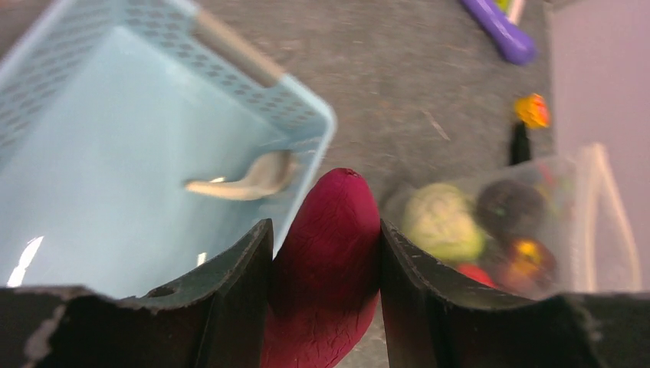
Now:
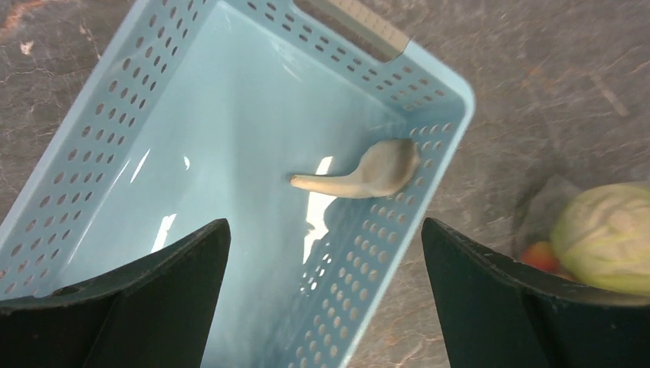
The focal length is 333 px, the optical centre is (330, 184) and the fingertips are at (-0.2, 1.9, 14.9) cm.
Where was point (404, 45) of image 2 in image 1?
[280, 75]
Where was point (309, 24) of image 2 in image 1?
[202, 54]
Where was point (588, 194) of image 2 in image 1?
[420, 191]
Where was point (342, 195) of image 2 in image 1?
[234, 197]
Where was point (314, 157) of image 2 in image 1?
[208, 167]
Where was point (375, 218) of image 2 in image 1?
[263, 214]
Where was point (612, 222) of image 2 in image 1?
[433, 209]
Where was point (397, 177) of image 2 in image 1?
[279, 178]
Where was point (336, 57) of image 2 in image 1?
[227, 82]
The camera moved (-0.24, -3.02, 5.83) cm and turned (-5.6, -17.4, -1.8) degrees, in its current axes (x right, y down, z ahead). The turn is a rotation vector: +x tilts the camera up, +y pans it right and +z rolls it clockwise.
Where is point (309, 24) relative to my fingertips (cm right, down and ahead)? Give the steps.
Same point in image 1: (202, 54)
Lens distortion: small
Corrected for the turn = (202, 54) rotated by (5.6, 17.4, 1.8) degrees = (310, 22)
Parallax in y = 22 - 24 = -2 px, too small to triangulate
Estimated depth ≈ 23.9 cm
Right of the camera = (x - centre x) * depth / focal length = (309 - 330) * 23.9 / 333 = -1.5 cm
Down from the camera = (y - centre y) * depth / focal length = (24 - 184) * 23.9 / 333 = -11.5 cm
Offset = (right, down, depth) - fingertips = (-1.5, -11.5, 23.9) - (-0.2, 1.9, 14.9) = (-1.3, -13.4, 9.0) cm
Between the fingers? no
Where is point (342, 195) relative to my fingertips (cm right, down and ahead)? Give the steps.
Same point in image 1: (234, 197)
Lens distortion: small
Corrected for the turn = (234, 197) rotated by (5.6, 17.4, 1.8) degrees = (338, 163)
Parallax in y = 163 - 195 = -32 px
Pixels from centre = 163 - 184 = -21 px
Depth = (focal length * move down - pixels from centre * move ahead) / parallax = (333 * (-3.02) - (-21) * 5.83) / (-32) = (-1005.66 - (-122.43)) / (-32) = -883.23 / (-32) = 27.6 cm
Right of the camera = (x - centre x) * depth / focal length = (342 - 330) * 27.6 / 333 = 1.0 cm
Down from the camera = (y - centre y) * depth / focal length = (195 - 184) * 27.6 / 333 = 0.9 cm
Offset = (right, down, depth) - fingertips = (1.0, 0.9, 27.6) - (-0.2, 1.9, 14.9) = (1.2, -1.0, 12.7) cm
Between the fingers? no
